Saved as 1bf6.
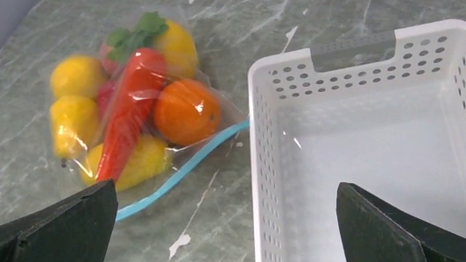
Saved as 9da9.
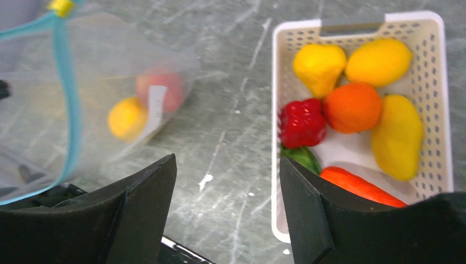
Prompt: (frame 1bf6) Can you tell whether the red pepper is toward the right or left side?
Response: left

